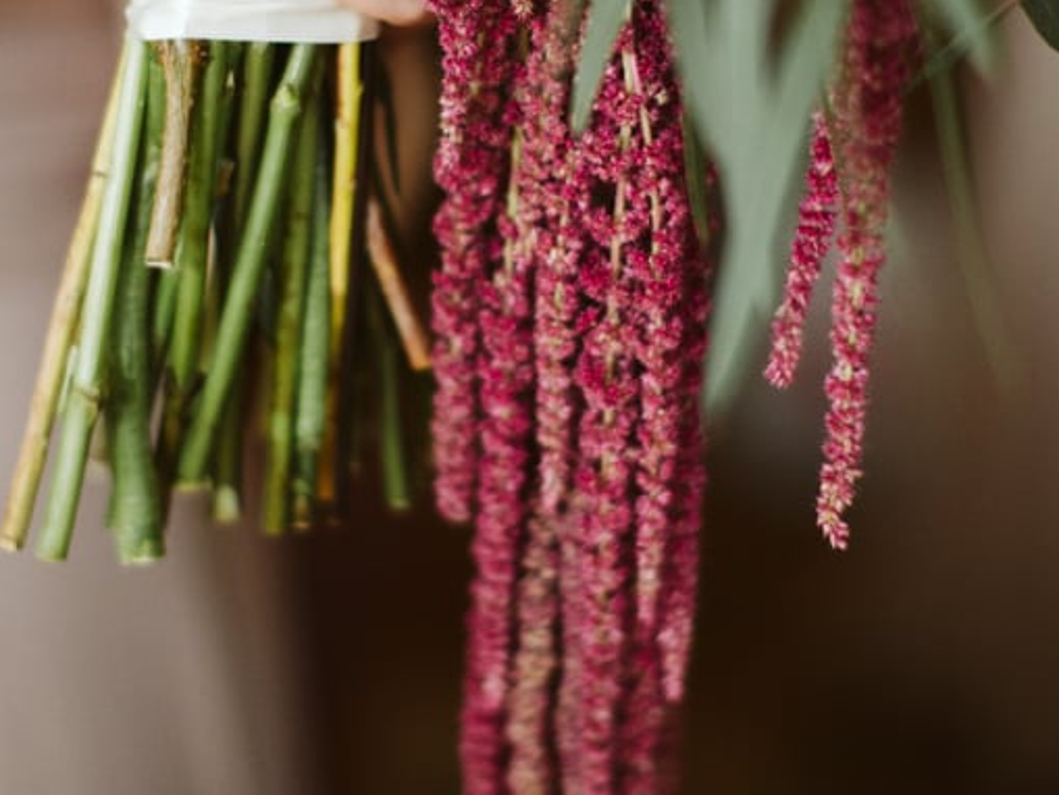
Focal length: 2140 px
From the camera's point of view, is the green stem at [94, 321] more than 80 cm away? No.
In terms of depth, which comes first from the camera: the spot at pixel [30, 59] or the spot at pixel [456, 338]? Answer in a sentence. Of the spot at pixel [30, 59] and the spot at pixel [456, 338], the shallower in depth is the spot at pixel [456, 338].
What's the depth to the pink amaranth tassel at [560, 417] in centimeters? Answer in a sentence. The range from the camera to the pink amaranth tassel at [560, 417] is 41.4 cm.
